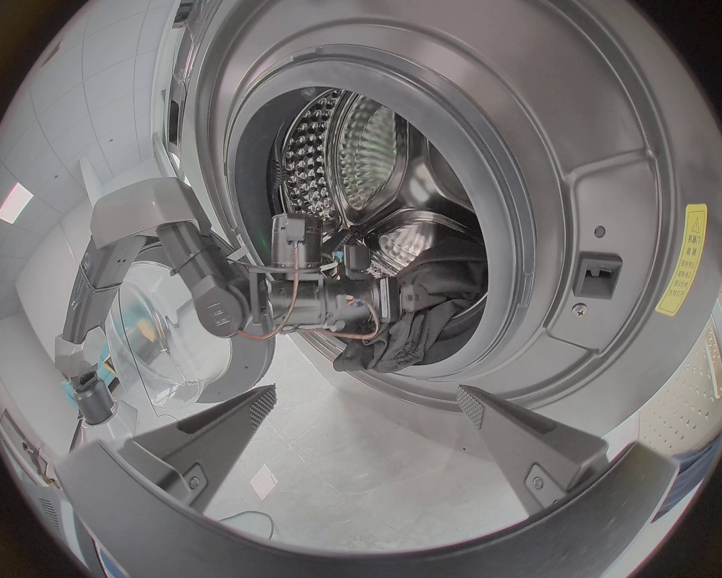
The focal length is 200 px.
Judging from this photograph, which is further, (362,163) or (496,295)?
(362,163)

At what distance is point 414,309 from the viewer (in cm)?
21.3

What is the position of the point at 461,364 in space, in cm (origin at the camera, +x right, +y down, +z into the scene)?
(8.4, 6.4, 14.7)

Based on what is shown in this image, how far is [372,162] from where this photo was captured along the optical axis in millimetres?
383

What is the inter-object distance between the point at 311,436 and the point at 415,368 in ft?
1.617

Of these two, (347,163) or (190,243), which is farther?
(347,163)

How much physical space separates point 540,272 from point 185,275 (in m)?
0.278

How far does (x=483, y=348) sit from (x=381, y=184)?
387 millimetres

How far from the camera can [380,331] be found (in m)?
0.220

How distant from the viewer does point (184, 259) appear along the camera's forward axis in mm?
154

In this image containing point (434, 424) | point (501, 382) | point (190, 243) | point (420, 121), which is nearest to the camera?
point (420, 121)

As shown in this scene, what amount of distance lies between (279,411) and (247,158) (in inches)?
28.91

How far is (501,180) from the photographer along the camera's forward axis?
61mm

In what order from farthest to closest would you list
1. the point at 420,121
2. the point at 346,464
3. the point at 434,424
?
the point at 346,464, the point at 434,424, the point at 420,121

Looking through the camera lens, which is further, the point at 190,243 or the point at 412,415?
the point at 412,415

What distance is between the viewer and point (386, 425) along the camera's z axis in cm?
44.6

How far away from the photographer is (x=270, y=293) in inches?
7.03

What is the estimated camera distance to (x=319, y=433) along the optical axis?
481 millimetres

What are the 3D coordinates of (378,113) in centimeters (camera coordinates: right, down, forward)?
(3.5, -34.7, 30.7)

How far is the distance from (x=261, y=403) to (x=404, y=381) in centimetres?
20.6

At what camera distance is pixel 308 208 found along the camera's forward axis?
0.463 metres

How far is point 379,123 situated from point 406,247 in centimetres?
27.9

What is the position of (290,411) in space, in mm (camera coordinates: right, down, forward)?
(-242, 419, 574)
